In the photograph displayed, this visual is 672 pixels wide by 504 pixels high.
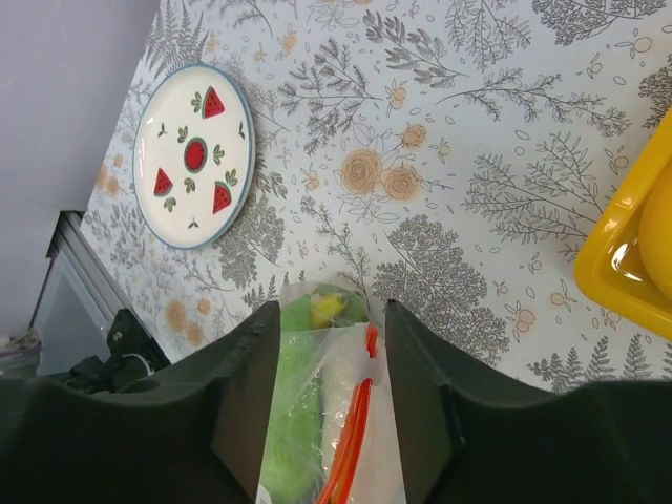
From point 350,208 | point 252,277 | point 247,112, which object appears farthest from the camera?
point 252,277

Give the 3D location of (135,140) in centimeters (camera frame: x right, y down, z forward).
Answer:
(-25.3, -14.7, 51.7)

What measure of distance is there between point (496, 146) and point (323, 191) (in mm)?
155

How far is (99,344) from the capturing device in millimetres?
618

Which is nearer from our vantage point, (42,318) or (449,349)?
(449,349)

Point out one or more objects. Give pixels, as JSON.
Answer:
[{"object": "white slider", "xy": [368, 362]}]

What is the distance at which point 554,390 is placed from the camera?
0.285 m

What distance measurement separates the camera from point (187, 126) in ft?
1.566

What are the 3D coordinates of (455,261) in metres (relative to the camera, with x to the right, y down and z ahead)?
(0.092, 0.004, 0.321)

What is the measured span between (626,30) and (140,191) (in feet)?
1.659

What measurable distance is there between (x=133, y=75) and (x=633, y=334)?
65.7 centimetres

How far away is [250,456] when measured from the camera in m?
0.101

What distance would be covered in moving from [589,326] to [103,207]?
2.017 feet

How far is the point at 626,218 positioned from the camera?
210 mm

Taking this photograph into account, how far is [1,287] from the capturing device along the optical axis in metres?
0.662

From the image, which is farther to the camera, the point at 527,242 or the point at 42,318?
the point at 42,318

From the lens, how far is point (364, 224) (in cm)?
36.3

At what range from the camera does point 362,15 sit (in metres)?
0.359
